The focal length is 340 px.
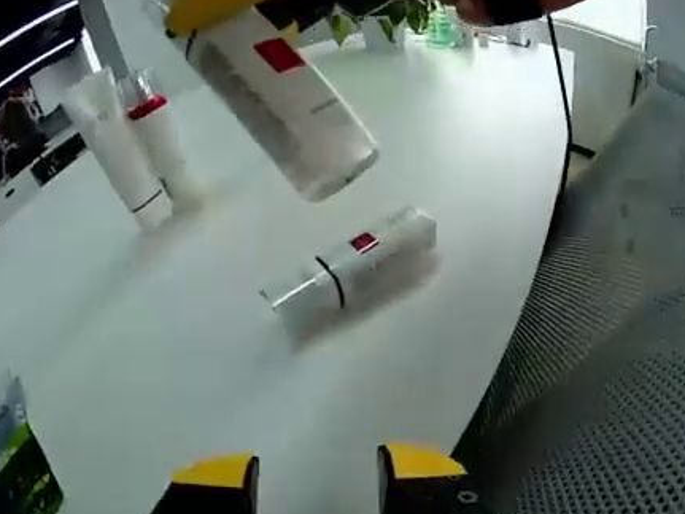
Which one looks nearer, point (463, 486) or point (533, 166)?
point (463, 486)

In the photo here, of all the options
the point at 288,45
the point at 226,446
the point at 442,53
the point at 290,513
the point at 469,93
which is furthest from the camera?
the point at 442,53

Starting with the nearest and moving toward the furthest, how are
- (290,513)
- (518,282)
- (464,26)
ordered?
(290,513), (518,282), (464,26)

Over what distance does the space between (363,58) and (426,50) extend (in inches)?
9.08

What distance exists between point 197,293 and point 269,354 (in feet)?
0.290

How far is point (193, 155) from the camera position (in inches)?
18.34

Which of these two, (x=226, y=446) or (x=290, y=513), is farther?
(x=226, y=446)

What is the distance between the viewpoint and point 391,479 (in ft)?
0.263

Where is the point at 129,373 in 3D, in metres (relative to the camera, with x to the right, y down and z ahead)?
(-0.151, 0.079, 0.193)

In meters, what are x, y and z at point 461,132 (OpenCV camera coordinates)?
(0.151, -0.159, 0.387)

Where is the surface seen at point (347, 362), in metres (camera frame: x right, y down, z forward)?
(0.003, 0.059, 0.184)

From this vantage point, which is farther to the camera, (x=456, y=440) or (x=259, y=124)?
(x=456, y=440)

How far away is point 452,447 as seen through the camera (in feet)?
0.458

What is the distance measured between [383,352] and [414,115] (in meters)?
0.373

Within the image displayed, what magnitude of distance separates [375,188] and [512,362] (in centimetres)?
19.8

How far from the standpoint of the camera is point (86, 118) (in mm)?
222

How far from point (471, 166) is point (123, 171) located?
348 mm

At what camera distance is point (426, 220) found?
22.2 centimetres

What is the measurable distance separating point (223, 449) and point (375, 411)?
8.6 cm

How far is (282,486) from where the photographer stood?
135 mm

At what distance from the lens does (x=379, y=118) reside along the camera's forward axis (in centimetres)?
44.6

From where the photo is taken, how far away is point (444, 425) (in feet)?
0.488

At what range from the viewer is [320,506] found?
0.412ft
